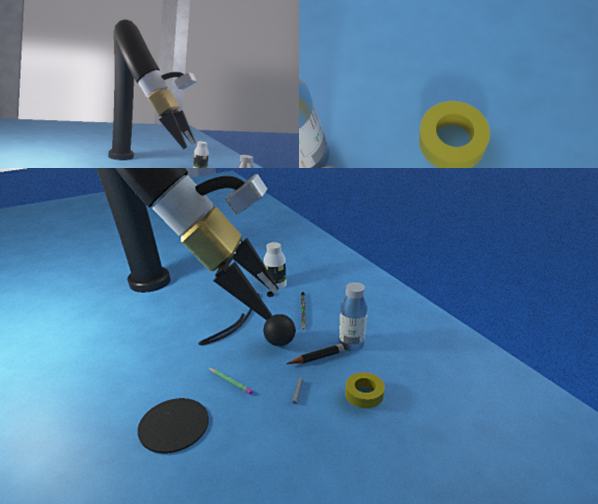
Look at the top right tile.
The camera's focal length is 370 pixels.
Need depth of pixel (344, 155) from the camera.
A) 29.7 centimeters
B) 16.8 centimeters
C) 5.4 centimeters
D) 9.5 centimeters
A

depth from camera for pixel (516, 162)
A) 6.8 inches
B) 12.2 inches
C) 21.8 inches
B

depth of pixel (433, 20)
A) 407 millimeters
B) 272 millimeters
A

